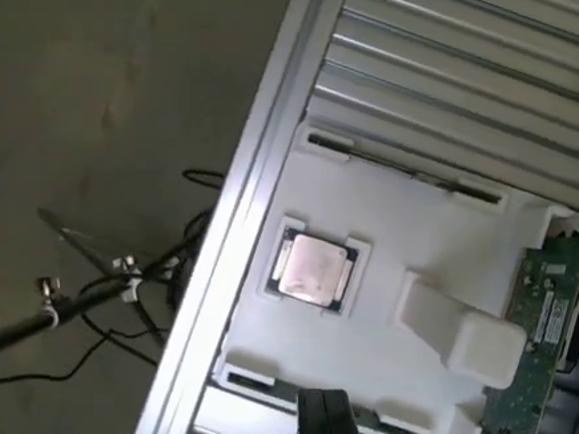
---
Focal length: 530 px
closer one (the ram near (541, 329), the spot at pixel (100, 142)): The ram near (541, 329).
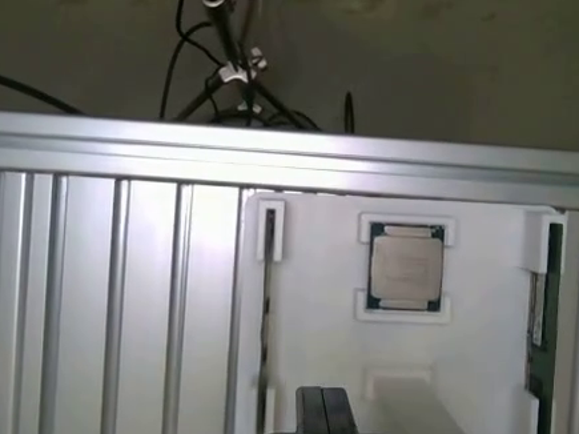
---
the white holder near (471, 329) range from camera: 12.9 in.
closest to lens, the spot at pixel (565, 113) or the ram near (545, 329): The ram near (545, 329).
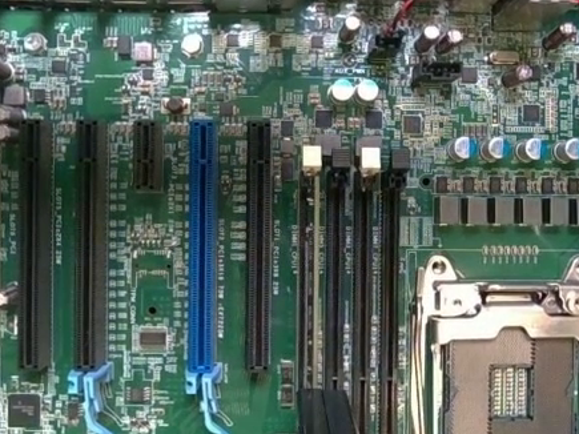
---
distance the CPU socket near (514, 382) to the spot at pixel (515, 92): 4.4 in.
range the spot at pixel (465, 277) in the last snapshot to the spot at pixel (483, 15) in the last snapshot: 4.0 in.
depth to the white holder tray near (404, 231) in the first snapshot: 14.5 in.
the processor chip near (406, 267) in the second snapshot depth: 12.3 in.
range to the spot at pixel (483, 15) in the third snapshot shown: 7.9 in.
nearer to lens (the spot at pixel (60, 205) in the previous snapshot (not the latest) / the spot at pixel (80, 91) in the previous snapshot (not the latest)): The spot at pixel (60, 205) in the previous snapshot (not the latest).
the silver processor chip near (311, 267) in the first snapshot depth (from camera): 14.0 in.
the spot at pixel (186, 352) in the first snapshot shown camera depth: 14.8 in.
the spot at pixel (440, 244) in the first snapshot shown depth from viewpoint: 14.5 in.
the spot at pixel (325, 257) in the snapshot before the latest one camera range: 12.8 in.
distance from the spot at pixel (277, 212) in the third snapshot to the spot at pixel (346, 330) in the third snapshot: 2.0 in.
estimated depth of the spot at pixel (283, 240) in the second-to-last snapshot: 12.8 in.
